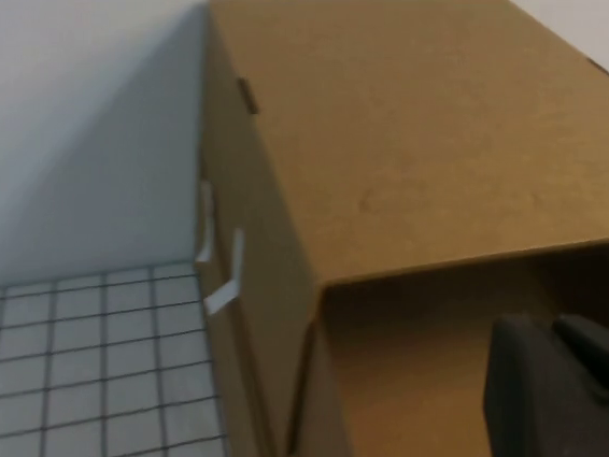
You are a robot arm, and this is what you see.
[request] Distance from camera: which is greater, point [543, 96] or point [182, 47]?
[reply] point [182, 47]
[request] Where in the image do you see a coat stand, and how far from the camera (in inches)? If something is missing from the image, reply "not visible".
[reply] not visible
[request] Can the camera see the pale wall right now? Reply YES or NO.
[reply] YES
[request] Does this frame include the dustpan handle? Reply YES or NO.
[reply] NO
